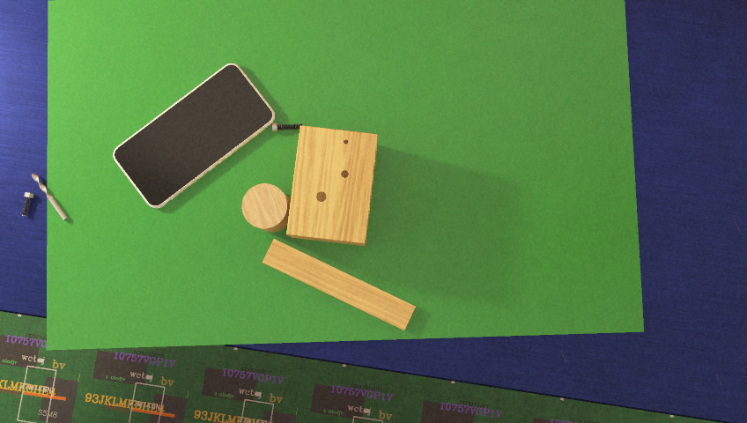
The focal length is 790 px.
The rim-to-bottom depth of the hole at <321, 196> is 0.3 inches.
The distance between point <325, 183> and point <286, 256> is 3.7 inches.
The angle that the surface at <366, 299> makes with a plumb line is 90 degrees.
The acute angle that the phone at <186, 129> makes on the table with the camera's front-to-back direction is 51 degrees.
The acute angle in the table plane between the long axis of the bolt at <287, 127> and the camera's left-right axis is 3 degrees.
